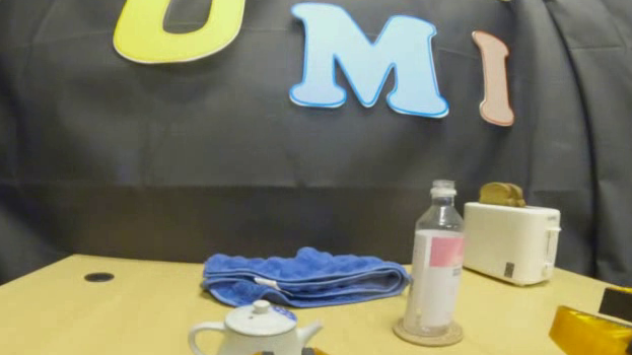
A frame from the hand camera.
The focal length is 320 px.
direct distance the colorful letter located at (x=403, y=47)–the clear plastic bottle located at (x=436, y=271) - 635 millimetres
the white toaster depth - 503 millimetres
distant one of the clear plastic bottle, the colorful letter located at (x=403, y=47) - the colorful letter
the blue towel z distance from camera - 496 millimetres
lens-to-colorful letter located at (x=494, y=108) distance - 663 millimetres
